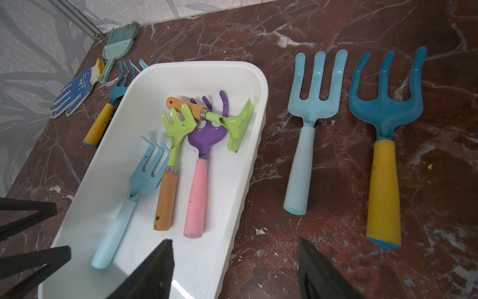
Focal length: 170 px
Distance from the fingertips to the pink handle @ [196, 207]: 145 millimetres.
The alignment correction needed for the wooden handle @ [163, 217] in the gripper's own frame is 104 millimetres to the left and 103 millimetres down.
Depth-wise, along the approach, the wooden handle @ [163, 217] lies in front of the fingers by 115 millimetres.
